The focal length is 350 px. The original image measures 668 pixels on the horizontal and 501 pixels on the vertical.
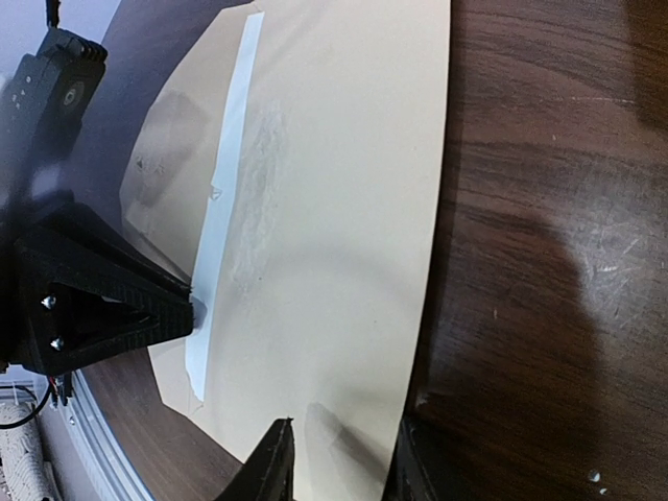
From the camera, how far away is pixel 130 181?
215 mm

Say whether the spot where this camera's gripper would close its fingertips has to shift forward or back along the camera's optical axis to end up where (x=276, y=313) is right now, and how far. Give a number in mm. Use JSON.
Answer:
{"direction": "forward", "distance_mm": 31}

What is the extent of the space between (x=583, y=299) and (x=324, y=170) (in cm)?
8.8

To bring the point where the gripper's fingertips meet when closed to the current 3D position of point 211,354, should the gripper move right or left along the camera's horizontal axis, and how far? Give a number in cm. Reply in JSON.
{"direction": "left", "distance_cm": 5.8}

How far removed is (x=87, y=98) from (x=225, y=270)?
100mm

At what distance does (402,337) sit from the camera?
9.6 cm

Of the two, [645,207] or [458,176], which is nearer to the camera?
[645,207]

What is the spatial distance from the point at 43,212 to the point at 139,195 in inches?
3.36

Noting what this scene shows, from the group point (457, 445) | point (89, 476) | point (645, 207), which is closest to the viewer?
point (645, 207)

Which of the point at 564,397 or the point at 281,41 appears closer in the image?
the point at 564,397

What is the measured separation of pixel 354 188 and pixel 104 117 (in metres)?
0.32

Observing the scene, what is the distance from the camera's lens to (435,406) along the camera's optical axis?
9.0cm

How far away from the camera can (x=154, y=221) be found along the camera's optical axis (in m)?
0.18

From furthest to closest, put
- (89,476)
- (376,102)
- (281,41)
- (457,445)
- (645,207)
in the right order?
(89,476)
(281,41)
(376,102)
(457,445)
(645,207)

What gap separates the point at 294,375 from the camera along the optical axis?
11.6cm

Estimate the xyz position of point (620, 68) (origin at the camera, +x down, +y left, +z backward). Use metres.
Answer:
(-0.049, -0.077, -0.066)

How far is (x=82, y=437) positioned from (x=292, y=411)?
0.33m

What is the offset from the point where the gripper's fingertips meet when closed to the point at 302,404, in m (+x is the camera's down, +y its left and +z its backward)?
(-0.001, 0.014, -0.022)

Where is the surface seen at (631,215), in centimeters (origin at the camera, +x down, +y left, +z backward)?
(-0.8, -7.2, -6.6)

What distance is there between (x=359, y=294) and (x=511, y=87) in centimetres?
7.6

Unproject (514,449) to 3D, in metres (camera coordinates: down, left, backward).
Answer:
(0.053, -0.047, -0.076)

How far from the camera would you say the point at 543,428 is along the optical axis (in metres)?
0.07

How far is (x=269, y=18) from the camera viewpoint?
0.15 m

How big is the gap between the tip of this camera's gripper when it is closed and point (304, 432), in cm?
2.6

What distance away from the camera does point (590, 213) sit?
0.07 meters

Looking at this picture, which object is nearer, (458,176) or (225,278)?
(458,176)

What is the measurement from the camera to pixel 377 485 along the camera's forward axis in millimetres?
95
